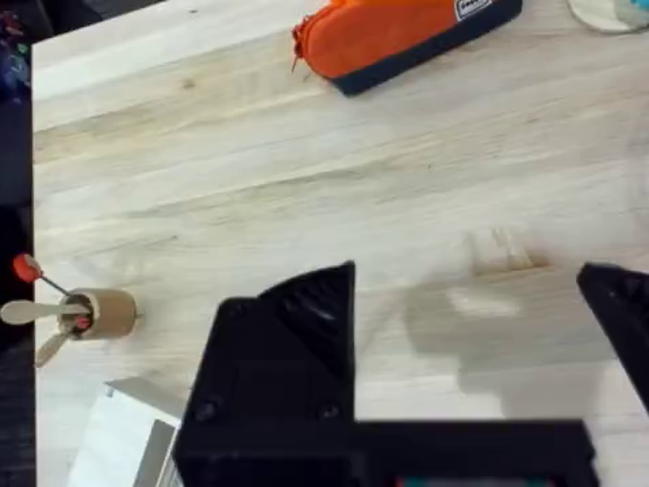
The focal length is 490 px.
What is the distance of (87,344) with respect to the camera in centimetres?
62.0

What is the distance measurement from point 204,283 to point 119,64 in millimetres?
322

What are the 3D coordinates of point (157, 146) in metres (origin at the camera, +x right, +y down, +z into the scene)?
(-0.206, -0.120, 0.626)

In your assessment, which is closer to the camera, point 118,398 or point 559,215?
point 559,215

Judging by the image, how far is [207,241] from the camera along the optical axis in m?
0.583

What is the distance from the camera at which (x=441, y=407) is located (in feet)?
1.545

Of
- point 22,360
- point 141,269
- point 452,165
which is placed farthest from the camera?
point 22,360

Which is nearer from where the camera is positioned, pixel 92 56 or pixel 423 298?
pixel 423 298

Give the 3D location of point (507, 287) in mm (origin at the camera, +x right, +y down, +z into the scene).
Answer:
(177, 42, 465)

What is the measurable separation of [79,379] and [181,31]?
44.9 cm

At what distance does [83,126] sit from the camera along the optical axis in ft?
2.203

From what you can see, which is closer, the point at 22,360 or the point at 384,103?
the point at 384,103

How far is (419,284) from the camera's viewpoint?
49.4 cm

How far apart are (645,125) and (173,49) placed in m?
0.545

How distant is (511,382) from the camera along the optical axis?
452 millimetres

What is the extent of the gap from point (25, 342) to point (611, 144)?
1.764 metres

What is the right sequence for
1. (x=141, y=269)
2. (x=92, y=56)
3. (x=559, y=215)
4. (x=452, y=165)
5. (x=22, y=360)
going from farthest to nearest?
(x=22, y=360), (x=92, y=56), (x=141, y=269), (x=452, y=165), (x=559, y=215)

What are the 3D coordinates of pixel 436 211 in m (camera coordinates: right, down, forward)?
(0.115, -0.033, 0.498)

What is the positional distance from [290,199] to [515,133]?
0.816 feet

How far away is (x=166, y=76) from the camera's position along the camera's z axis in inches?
25.10

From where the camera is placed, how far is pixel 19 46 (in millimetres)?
1317

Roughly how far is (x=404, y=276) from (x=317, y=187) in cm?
14.0

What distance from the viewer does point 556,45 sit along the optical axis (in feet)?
1.579
